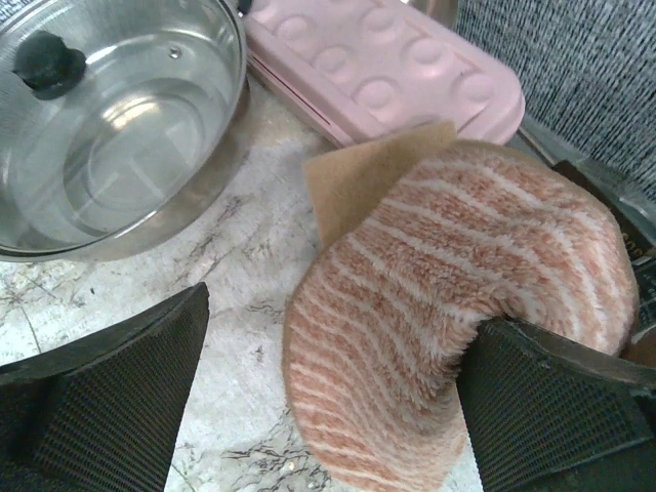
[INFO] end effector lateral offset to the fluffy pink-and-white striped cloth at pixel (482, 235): right: 5.4 centimetres
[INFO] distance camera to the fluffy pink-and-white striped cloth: 12.9 centimetres
